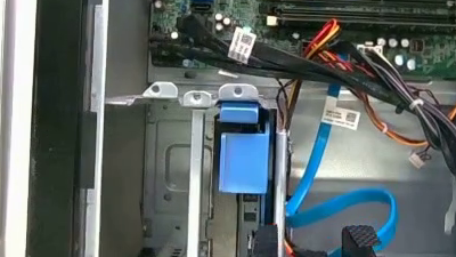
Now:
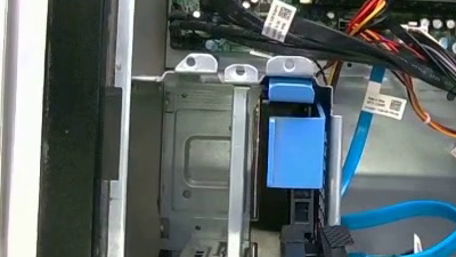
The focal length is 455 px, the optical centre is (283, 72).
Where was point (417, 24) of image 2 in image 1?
[374, 44]
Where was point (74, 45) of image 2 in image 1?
[56, 77]
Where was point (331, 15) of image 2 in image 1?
[296, 35]
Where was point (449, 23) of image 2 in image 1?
[404, 42]
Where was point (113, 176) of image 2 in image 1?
[89, 186]
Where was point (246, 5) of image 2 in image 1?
[219, 27]
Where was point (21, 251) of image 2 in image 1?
[17, 250]
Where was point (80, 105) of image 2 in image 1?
[61, 127]
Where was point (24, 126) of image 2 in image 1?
[20, 135]
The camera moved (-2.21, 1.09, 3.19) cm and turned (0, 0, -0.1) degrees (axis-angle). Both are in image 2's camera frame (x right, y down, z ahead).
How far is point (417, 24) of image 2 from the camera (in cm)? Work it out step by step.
Same point in image 1: (374, 44)
Lens distortion: small
Corrected for the turn = (374, 44) rotated by (0, 0, 0.1) degrees = (374, 44)
Shift in x = 374 - 417 = -43 px
Pixels from centre = 374 - 283 = 91 px
Depth = (focal length * move right - pixels from centre * move ahead) / shift = (455 * (-2.21) - 91 * 3.19) / (-43) = (-1005.55 - 290.29) / (-43) = -1295.84 / (-43) = 30.1 cm
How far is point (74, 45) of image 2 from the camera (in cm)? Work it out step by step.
Same point in image 1: (56, 77)
Lens distortion: small
Corrected for the turn = (56, 77) rotated by (0, 0, 0.1) degrees = (56, 77)
Shift in y = 77 - 45 = 32 px
Pixels from centre = 77 - 72 = 5 px
Depth = (focal length * move down - pixels from centre * move ahead) / shift = (455 * 1.09 - 5 * 3.19) / 32 = (495.95 - 15.95) / 32 = 480 / 32 = 15.0 cm
